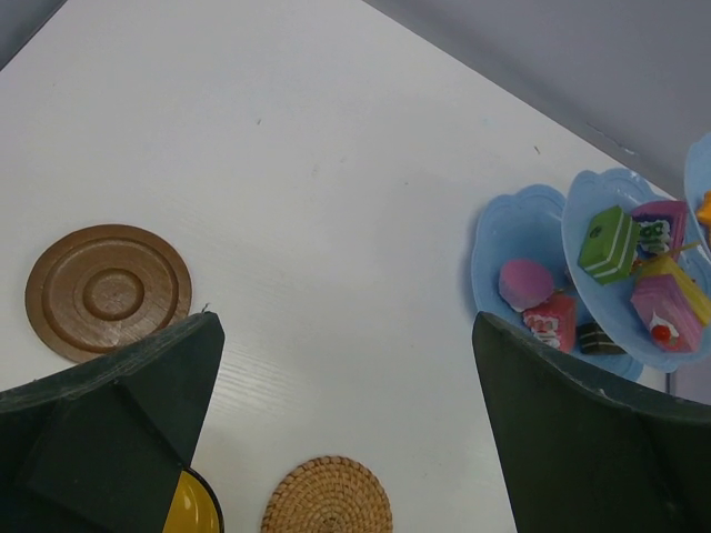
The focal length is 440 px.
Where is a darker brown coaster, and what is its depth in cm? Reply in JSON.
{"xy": [107, 285], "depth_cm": 32.2}
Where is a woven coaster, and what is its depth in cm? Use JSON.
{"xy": [329, 494], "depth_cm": 34.1}
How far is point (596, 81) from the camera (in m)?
0.588
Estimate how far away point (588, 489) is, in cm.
7.3
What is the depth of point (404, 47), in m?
0.545
